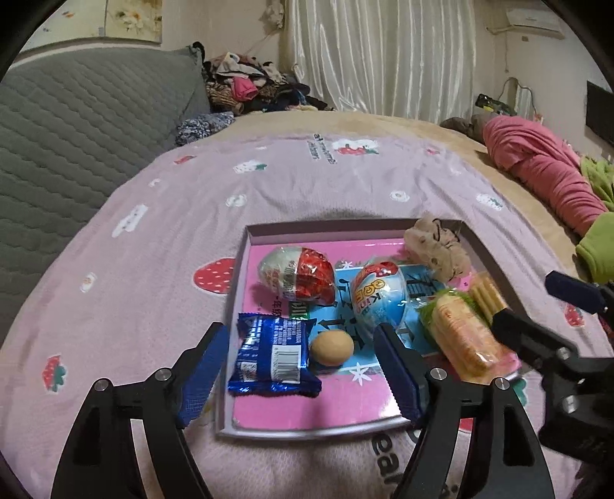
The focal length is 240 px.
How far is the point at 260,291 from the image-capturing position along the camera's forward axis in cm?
24.4

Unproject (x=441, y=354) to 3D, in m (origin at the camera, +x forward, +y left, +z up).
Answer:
(0.182, -0.128, -0.084)

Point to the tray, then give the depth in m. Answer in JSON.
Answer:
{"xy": [492, 266], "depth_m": 0.230}

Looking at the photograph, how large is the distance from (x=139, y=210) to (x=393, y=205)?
0.46 m

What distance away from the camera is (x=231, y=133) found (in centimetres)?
85.8

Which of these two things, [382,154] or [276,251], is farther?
[382,154]

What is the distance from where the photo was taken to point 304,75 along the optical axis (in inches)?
68.38

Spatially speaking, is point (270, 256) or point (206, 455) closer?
point (206, 455)

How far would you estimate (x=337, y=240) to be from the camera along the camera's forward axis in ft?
0.98

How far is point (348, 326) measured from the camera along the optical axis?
21.2cm

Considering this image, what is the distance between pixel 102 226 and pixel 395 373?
511 millimetres

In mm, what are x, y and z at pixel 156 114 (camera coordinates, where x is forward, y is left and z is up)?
(692, 601, 612)

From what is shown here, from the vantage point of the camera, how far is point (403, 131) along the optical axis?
0.85 meters

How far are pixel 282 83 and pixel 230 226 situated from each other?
1.66m

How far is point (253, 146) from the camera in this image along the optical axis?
59.5cm

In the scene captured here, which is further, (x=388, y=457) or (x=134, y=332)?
(x=134, y=332)

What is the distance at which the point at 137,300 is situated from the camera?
0.744ft

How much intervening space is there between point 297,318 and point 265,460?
0.13m
